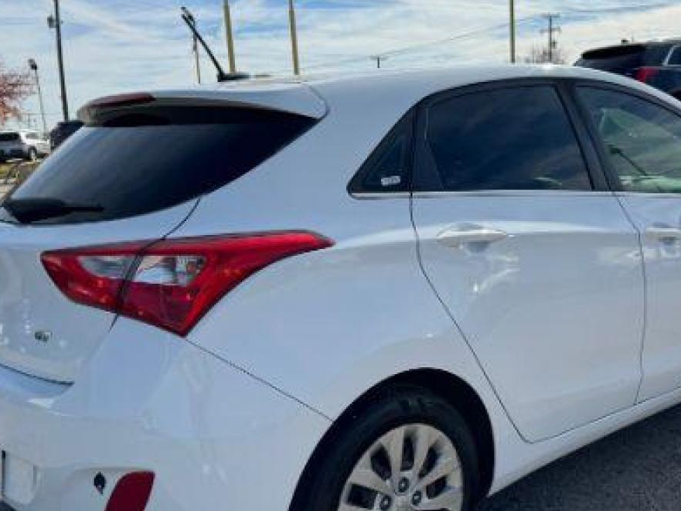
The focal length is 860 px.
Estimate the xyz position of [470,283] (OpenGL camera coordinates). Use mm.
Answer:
(402, -86, -2637)

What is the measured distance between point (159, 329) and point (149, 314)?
5 centimetres

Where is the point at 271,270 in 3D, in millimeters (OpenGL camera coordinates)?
(-178, -40, -2265)

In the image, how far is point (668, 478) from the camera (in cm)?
348

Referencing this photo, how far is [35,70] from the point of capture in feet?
187

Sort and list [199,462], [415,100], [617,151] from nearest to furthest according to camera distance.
[199,462] → [415,100] → [617,151]

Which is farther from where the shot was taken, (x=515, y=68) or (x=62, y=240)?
(x=515, y=68)

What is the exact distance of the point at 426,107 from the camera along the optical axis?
2804 millimetres

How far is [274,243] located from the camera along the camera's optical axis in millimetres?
2290

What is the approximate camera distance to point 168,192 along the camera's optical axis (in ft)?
7.87

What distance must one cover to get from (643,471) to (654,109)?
5.10ft

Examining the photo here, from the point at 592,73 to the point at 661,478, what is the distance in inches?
66.7

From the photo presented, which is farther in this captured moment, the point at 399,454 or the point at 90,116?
the point at 90,116

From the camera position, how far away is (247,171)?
2.42 meters

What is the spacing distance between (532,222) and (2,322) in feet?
5.57

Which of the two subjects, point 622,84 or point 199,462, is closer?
point 199,462

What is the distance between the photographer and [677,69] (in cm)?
1171

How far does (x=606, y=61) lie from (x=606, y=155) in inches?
370

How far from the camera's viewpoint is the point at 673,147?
145 inches

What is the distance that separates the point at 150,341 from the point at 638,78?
10676mm

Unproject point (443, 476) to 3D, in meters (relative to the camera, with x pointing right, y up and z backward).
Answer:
(0.32, -0.70, -2.66)

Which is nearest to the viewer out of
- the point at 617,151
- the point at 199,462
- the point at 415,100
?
the point at 199,462

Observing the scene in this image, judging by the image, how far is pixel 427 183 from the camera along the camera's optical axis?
2.69m
